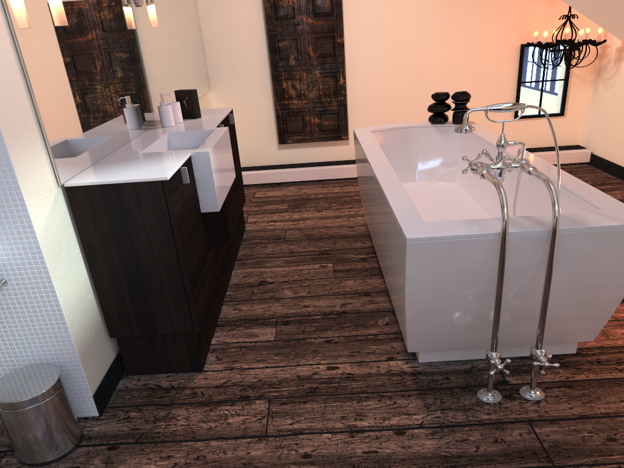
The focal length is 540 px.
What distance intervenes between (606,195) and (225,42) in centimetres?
365

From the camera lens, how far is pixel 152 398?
2139mm

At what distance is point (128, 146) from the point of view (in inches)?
97.0

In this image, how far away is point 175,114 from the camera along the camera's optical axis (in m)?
3.03

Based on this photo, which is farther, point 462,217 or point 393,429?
point 462,217

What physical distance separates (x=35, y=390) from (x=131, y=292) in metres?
0.49

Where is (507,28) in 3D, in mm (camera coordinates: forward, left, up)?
(4661, -1691, 1962)

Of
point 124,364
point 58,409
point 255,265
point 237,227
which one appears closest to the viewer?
point 58,409

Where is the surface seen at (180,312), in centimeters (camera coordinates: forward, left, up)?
(212, 52, -22)

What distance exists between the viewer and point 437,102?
3545mm

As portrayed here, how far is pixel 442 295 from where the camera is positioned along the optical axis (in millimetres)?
1890

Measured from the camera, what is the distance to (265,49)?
4707mm

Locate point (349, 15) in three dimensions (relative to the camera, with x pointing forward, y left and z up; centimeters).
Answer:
(461, -32, 205)

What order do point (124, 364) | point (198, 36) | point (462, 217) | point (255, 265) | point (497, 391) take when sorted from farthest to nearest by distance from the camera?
point (198, 36) > point (255, 265) > point (462, 217) > point (124, 364) > point (497, 391)

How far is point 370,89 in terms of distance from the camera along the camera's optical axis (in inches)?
191

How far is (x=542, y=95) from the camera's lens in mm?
4883

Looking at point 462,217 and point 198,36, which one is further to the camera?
point 198,36

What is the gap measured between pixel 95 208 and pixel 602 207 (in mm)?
1779

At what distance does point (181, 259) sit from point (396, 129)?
2103 millimetres

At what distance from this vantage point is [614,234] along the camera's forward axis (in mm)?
1735

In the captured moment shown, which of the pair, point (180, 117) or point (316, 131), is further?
point (316, 131)

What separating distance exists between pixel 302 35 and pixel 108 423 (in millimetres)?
3674

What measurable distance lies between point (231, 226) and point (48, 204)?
4.61 ft
